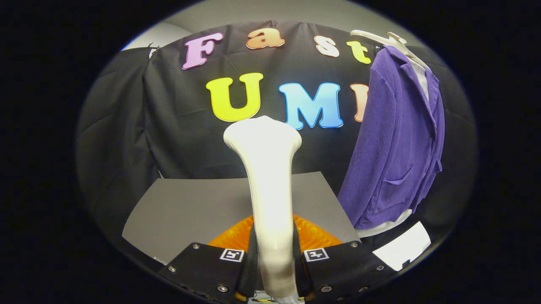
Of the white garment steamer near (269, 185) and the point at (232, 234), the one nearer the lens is the point at (232, 234).
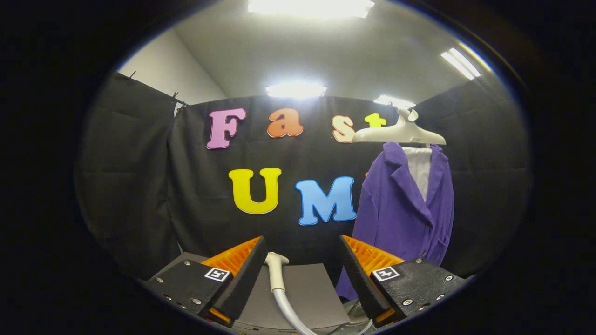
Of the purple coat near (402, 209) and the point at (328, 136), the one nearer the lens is the purple coat near (402, 209).
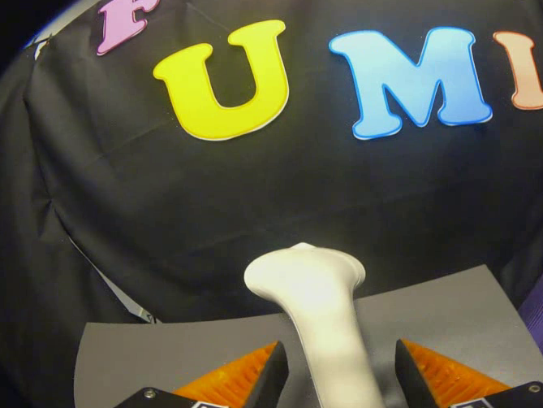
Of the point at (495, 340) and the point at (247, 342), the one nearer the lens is the point at (495, 340).
